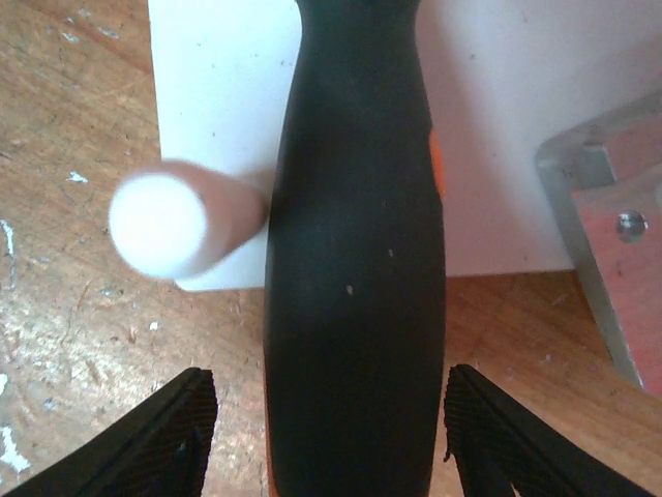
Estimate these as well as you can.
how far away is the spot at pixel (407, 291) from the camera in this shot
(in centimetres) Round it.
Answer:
~7 centimetres
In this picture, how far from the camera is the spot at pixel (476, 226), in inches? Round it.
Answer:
~4 inches
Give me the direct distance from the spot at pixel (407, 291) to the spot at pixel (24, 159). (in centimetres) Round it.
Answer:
~11 centimetres
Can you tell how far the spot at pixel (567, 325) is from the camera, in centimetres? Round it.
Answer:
~12 centimetres
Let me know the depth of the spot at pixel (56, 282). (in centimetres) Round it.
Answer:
~11 centimetres
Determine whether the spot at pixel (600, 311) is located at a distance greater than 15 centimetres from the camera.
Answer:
no
